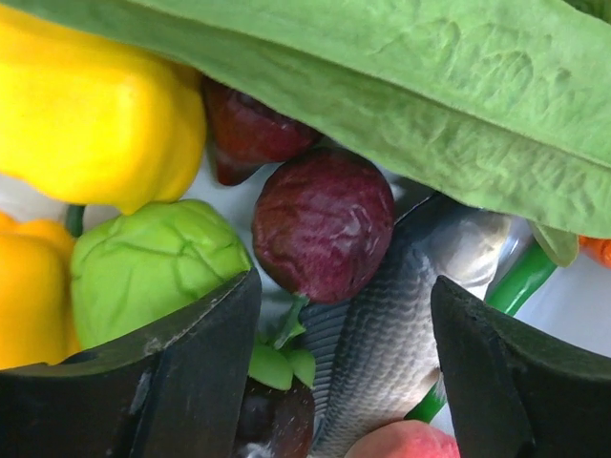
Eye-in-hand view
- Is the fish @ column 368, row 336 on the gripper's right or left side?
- right
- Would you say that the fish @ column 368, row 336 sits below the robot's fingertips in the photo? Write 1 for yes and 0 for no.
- 1
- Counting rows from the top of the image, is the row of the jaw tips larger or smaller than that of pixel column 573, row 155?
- larger
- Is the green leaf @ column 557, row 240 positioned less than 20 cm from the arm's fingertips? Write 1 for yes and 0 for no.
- 1
